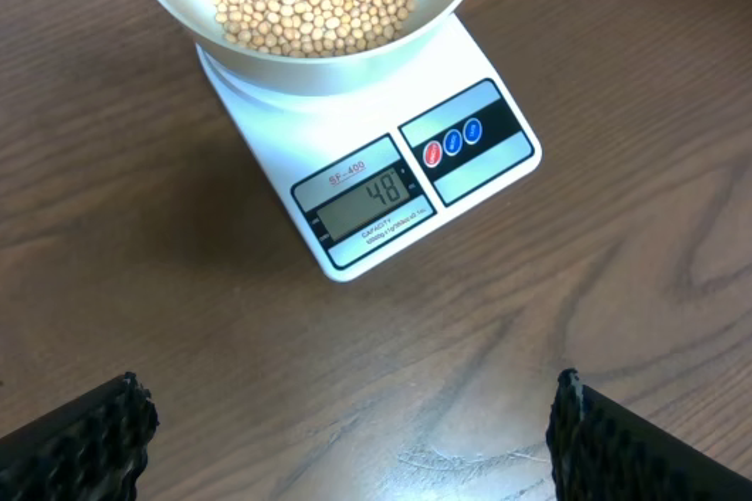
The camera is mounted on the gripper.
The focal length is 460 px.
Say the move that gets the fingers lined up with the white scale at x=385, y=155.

1.7 centimeters right / 0.1 centimeters up.

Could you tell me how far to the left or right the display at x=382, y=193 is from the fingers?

1.6 centimeters right.

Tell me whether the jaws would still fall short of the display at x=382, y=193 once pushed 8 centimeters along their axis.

Yes.

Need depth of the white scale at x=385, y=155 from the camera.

27.1 centimeters.

